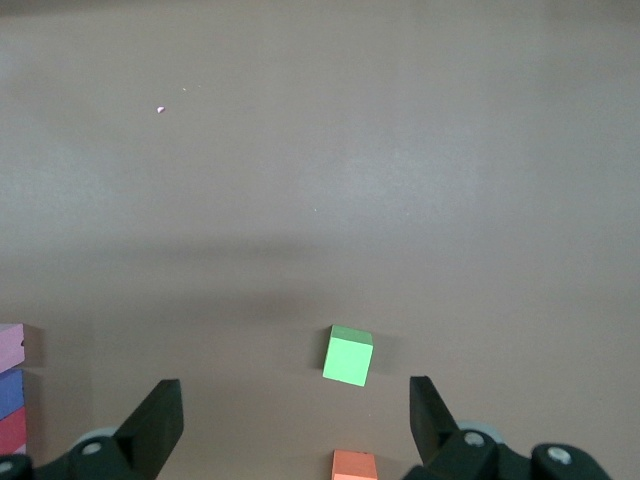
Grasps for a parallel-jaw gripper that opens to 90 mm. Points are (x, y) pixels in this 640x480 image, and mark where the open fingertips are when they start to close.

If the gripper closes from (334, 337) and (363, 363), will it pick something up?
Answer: No

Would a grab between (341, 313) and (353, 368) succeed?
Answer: No

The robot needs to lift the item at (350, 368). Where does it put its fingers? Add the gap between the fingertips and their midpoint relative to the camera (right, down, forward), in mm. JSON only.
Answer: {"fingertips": [[319, 347], [373, 358]], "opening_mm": 80, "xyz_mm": [36, 163, 566]}

